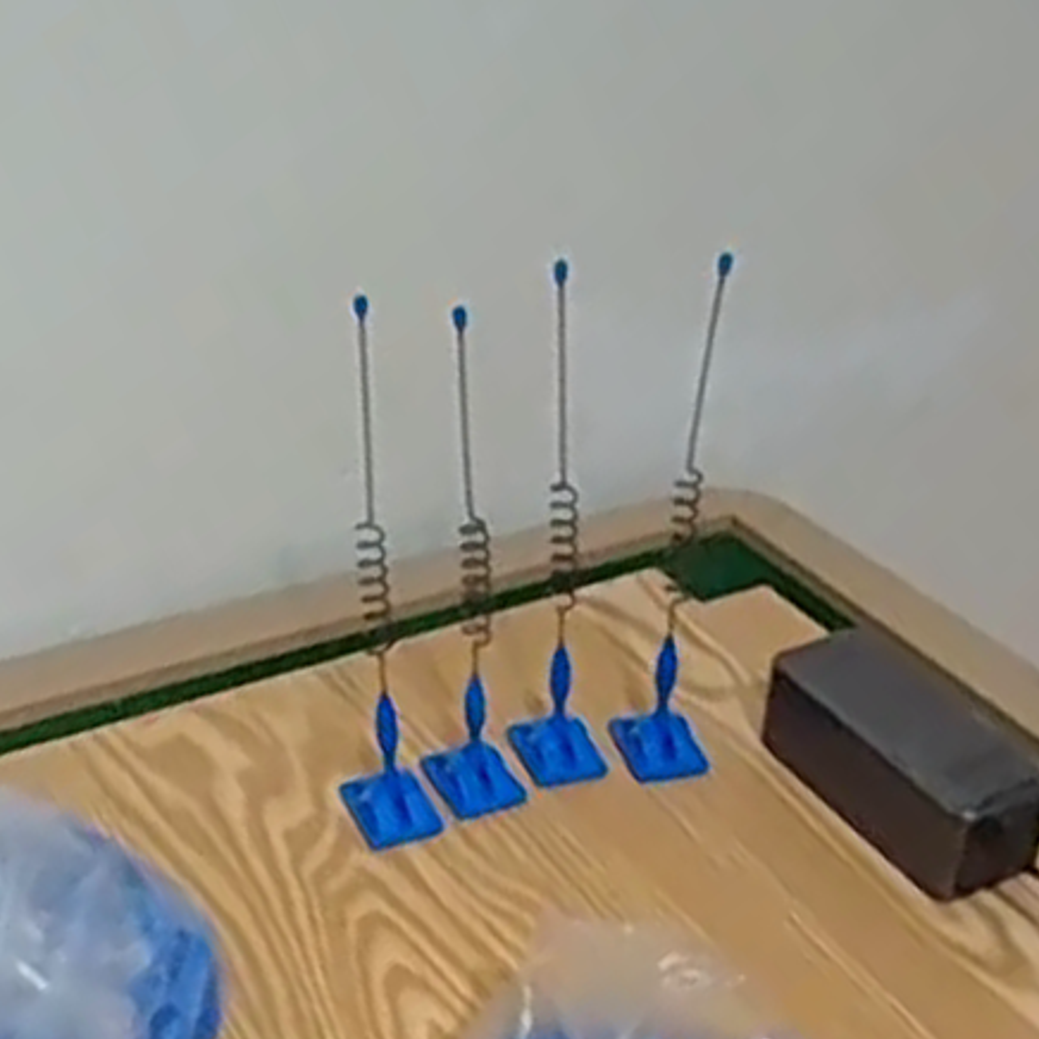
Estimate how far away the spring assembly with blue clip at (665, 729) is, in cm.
72.4
